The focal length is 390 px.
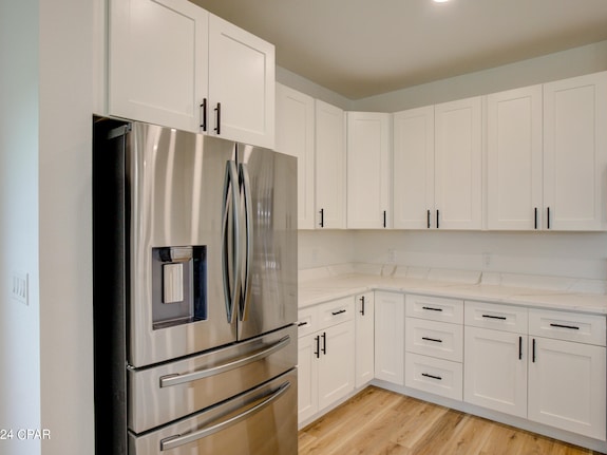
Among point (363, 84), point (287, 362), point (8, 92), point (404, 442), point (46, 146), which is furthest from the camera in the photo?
point (363, 84)

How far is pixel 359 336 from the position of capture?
9.78 ft

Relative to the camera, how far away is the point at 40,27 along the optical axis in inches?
52.8

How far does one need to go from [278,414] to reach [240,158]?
127 cm

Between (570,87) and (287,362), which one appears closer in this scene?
(287,362)

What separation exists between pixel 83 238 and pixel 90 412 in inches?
25.5

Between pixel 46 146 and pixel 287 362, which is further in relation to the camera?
pixel 287 362

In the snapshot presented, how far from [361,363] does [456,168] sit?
67.3 inches

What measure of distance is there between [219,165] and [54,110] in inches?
23.5

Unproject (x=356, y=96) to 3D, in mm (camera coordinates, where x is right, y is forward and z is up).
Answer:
(537, 3912, 1328)

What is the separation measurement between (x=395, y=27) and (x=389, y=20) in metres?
0.11

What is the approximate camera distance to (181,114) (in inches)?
68.8

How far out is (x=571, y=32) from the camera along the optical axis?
256 cm

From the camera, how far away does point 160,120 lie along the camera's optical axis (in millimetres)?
1667

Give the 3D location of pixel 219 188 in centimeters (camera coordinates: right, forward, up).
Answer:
(-36, 164, 16)

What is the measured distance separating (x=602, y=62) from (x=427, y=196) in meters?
1.51

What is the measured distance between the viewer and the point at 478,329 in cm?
268

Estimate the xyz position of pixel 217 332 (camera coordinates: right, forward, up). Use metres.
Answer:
(-0.36, 1.64, -0.44)

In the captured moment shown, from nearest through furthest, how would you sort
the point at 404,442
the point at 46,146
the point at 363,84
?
the point at 46,146, the point at 404,442, the point at 363,84

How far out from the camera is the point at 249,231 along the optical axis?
1.74 m

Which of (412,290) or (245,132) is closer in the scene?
(245,132)

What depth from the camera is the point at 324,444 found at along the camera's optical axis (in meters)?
2.44

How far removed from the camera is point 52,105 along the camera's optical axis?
1.36 metres
